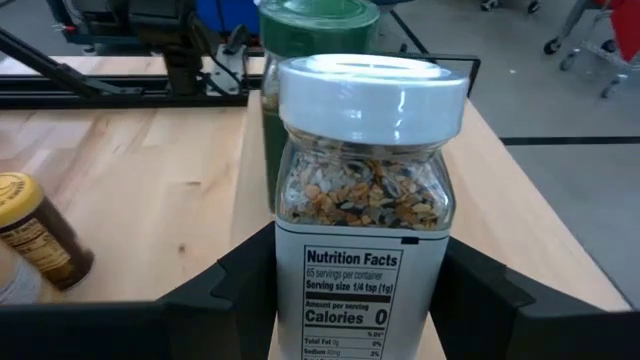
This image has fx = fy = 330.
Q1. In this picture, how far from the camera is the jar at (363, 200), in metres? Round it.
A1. Its depth is about 0.07 metres.

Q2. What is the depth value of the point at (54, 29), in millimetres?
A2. Roughly 2464 millimetres from the viewpoint.

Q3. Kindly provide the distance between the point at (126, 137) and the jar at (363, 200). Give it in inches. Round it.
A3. Looks like 19 inches.

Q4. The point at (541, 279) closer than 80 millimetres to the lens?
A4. No.

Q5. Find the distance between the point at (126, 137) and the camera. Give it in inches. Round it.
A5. Looks like 18 inches.

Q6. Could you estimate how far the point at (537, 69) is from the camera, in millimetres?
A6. Its depth is about 2525 millimetres.

